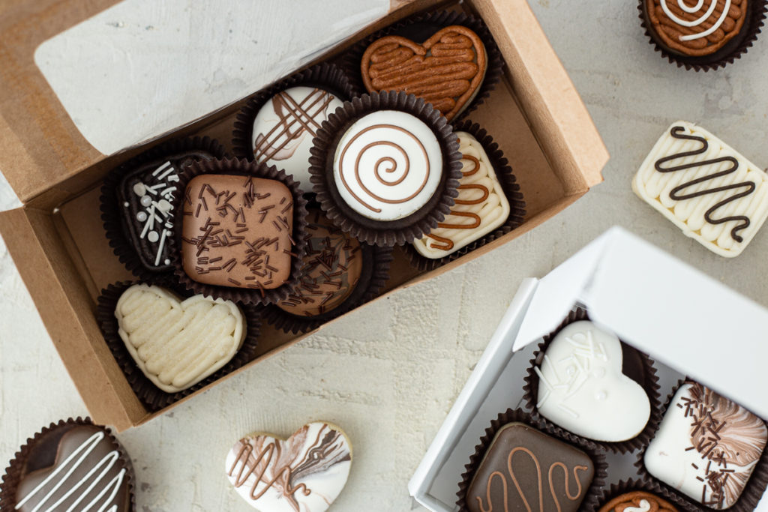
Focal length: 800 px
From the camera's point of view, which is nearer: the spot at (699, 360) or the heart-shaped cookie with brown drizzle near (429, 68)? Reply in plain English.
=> Of the spot at (699, 360) and the heart-shaped cookie with brown drizzle near (429, 68), the lower depth value goes to the spot at (699, 360).
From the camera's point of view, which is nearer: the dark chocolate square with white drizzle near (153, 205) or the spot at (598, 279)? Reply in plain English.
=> Of the dark chocolate square with white drizzle near (153, 205) and the spot at (598, 279), the lower depth value goes to the spot at (598, 279).
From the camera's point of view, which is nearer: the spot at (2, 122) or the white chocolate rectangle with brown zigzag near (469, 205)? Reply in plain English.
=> Of the spot at (2, 122) and the white chocolate rectangle with brown zigzag near (469, 205), the lower depth value goes to the spot at (2, 122).
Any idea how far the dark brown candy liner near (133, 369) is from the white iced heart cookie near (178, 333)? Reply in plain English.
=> The white iced heart cookie near (178, 333) lies at a distance from the dark brown candy liner near (133, 369) of about 1.8 centimetres.
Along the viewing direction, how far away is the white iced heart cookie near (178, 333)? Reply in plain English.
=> The white iced heart cookie near (178, 333) has a depth from the camera of 26.5 centimetres.
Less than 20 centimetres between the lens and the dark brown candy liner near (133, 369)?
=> no
